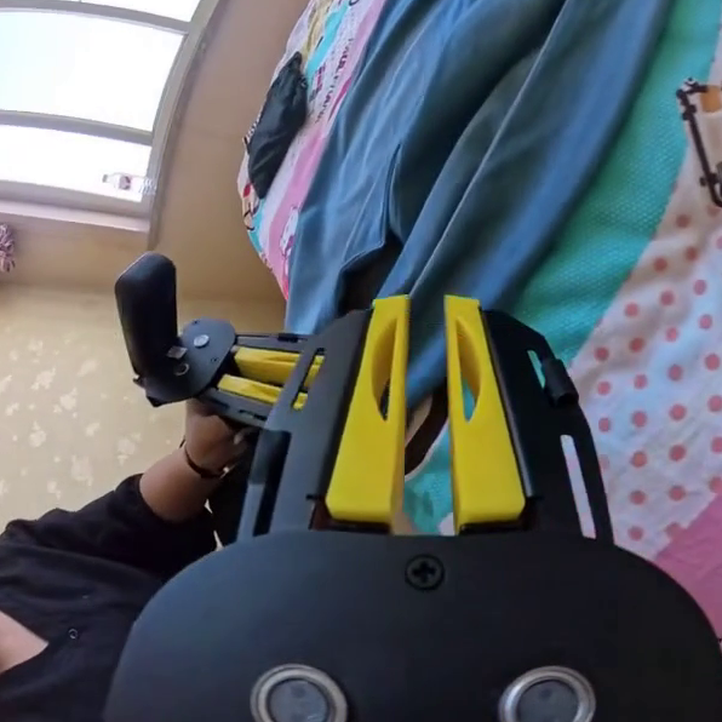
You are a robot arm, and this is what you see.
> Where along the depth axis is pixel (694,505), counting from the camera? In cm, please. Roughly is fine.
10 cm.
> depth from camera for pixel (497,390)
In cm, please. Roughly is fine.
8 cm.
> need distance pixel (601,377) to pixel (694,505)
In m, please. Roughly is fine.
Close to 0.08 m.
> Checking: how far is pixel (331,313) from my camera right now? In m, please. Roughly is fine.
Around 0.33 m.
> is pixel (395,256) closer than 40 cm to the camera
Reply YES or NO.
YES.
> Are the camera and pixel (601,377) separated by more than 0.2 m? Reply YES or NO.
NO.
